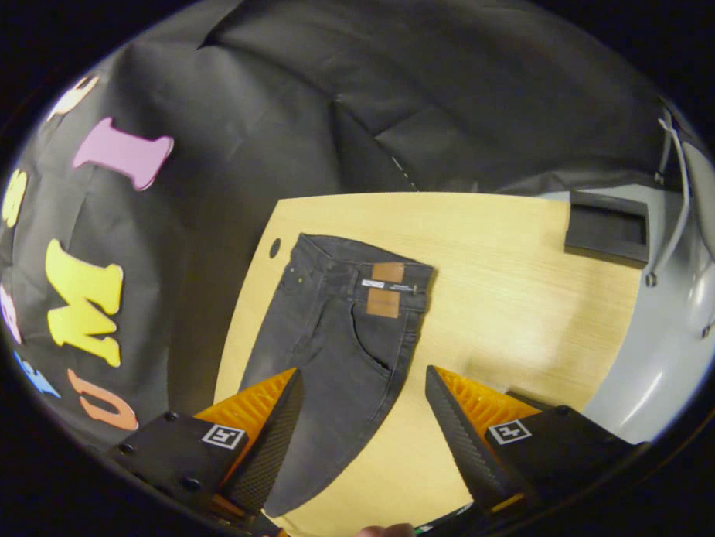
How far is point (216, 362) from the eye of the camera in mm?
649

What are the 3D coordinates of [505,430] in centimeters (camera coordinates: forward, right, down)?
(5.7, 5.2, 6.5)

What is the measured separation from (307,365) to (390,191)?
78.5cm

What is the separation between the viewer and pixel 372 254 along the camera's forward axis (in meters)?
0.303

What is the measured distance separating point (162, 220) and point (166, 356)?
43.2cm

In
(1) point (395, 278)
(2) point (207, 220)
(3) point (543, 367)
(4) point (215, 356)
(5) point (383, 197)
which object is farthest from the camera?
(4) point (215, 356)

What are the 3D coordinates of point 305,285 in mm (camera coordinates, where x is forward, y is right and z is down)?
(395, -84, 31)

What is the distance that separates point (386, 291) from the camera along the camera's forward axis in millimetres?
251

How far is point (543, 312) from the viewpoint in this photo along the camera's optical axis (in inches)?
6.06

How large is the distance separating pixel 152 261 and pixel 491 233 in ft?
2.253

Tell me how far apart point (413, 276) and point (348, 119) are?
2.380 ft

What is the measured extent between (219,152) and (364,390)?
2.306 ft

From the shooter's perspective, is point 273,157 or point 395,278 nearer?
point 395,278

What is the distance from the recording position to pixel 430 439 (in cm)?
17.8

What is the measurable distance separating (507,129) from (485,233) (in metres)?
0.738

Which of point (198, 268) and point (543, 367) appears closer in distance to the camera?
point (543, 367)

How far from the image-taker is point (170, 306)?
0.515 metres

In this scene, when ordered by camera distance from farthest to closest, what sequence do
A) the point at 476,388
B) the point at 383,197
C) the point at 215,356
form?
the point at 215,356 > the point at 383,197 > the point at 476,388

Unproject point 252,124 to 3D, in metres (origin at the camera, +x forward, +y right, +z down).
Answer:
(0.546, -0.302, -0.464)

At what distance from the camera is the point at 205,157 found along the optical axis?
508mm

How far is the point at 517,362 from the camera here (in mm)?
156

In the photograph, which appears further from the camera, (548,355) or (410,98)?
(410,98)

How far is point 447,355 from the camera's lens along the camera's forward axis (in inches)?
8.02
